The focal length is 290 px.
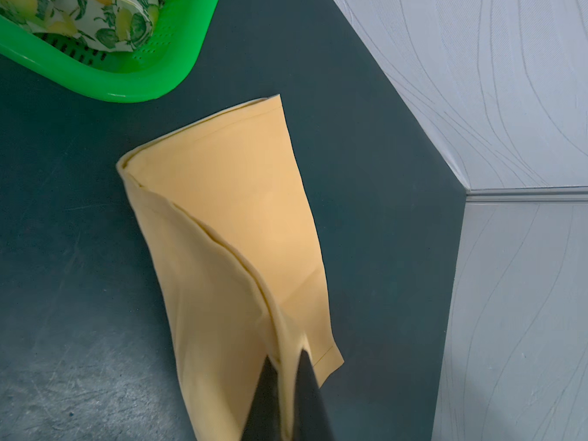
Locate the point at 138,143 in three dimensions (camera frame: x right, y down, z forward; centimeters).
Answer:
(-15.1, -7.0, 27.4)

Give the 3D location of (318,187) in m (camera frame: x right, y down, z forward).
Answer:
(0.036, -0.048, 0.445)

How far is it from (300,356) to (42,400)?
269 mm

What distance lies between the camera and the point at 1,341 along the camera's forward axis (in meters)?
0.215

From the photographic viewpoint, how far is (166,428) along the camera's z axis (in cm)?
30.1

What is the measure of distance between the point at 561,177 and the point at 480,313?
1.188 ft

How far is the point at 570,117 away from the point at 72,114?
30.15 inches

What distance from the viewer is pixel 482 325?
780 mm

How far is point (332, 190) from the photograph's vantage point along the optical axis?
0.466 meters

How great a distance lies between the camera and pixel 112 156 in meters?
0.259

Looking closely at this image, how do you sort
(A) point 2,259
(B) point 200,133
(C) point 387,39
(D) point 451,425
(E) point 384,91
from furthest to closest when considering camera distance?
(D) point 451,425, (E) point 384,91, (C) point 387,39, (B) point 200,133, (A) point 2,259

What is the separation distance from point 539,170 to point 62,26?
2.957ft

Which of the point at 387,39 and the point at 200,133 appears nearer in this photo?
the point at 200,133

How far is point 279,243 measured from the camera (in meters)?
0.390

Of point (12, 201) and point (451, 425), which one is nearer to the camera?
point (12, 201)

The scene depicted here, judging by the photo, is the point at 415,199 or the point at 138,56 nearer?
the point at 138,56

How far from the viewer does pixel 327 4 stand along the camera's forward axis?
0.449 meters

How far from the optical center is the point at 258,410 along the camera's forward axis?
71 mm

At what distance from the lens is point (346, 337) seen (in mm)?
502

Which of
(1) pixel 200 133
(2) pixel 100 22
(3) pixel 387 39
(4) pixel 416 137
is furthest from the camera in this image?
(4) pixel 416 137

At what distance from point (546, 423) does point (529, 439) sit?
50 millimetres

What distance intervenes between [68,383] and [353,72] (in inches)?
21.00

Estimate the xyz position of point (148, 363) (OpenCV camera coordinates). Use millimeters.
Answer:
(-145, 132, 287)
